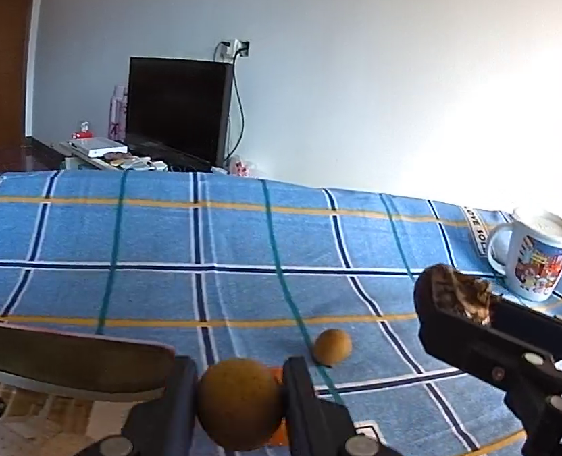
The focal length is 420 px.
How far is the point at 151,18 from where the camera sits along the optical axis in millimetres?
2059

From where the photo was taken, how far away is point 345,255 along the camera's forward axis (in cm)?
43.3

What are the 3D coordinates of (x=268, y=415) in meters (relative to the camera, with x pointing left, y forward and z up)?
(0.003, 0.099, -0.048)

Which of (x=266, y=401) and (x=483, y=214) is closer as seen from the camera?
(x=266, y=401)

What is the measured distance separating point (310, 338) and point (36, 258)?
250mm

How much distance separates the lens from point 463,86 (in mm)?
1138

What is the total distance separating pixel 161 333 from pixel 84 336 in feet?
0.294

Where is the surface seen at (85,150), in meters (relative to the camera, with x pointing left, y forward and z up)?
(1.008, 1.962, 0.427)

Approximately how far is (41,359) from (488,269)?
51.3cm

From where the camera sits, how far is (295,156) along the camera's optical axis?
160.3cm

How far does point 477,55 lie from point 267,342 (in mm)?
1176

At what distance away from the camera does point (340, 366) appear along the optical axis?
28.5 cm

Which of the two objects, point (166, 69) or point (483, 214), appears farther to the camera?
point (166, 69)

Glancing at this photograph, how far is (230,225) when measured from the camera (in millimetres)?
411

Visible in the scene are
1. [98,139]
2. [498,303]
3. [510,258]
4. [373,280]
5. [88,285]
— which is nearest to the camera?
[498,303]

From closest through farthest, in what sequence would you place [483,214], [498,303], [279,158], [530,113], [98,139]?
[498,303] → [483,214] → [530,113] → [279,158] → [98,139]

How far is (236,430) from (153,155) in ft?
6.411

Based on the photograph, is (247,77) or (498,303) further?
(247,77)

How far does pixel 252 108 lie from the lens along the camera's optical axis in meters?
1.706

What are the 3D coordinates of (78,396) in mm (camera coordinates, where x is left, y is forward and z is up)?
(116, 204, -97)

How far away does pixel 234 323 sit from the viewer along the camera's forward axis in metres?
0.307

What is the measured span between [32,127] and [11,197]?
4195mm

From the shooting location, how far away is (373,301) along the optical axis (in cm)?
37.4
